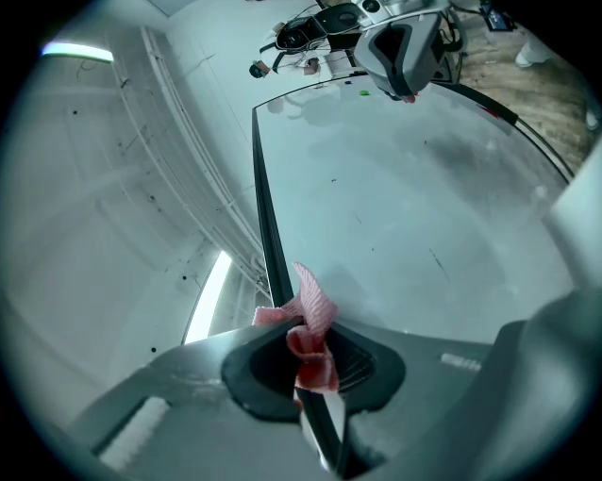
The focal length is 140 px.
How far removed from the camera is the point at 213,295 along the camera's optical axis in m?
1.22

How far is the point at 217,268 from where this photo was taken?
1.44m

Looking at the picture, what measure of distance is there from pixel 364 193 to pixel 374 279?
8.8 centimetres

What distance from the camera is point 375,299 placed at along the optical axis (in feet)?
0.35

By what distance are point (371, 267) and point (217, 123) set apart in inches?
113.08

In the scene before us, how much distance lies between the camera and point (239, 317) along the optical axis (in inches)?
87.30

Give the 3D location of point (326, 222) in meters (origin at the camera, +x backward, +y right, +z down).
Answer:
(-0.139, 0.025, -0.018)

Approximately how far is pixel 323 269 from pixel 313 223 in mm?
47

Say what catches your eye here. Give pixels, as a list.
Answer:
- cloth (316,306)

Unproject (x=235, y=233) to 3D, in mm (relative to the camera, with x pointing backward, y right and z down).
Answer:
(-2563, -1241, -136)

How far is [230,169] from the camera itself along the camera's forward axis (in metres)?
2.23

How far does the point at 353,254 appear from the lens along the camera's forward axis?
4.83 inches

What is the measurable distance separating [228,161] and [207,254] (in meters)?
1.66

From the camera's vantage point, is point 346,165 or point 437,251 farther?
point 346,165

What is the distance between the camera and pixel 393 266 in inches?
4.36

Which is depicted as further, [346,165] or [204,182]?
[204,182]

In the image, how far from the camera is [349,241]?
0.13 m

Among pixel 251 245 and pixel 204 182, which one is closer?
pixel 204 182
